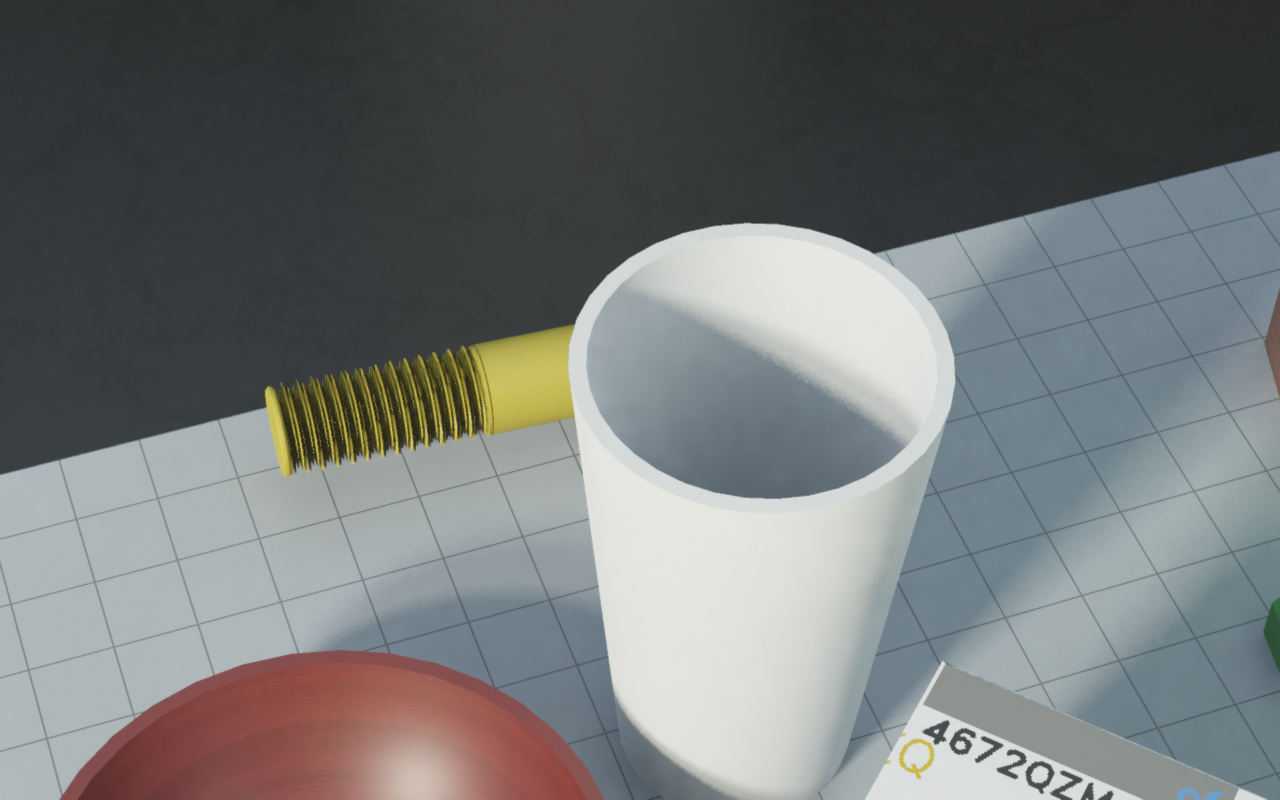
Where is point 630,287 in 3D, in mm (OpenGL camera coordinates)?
(-2, 20, -496)

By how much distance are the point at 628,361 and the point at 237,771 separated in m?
0.110

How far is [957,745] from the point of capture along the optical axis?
474 mm

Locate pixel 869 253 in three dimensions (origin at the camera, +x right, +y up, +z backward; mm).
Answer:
(40, 26, -499)

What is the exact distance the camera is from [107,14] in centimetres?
190.6

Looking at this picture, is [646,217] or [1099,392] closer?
[1099,392]

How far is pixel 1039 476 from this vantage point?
606 mm

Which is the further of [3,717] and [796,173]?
[796,173]

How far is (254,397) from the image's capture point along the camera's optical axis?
5.537 ft

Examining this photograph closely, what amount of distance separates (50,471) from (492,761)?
0.131 metres

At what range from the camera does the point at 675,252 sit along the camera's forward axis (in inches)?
19.64

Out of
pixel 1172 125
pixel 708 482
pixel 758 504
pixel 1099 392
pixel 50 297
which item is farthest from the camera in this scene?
pixel 1172 125

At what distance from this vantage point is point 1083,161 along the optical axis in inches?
72.11

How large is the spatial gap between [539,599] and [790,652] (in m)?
0.096

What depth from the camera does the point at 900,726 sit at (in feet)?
1.847

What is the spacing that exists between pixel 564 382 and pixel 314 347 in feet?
3.732

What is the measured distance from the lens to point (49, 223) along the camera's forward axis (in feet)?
5.834

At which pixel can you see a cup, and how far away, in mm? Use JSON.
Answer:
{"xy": [757, 415], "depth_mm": 532}
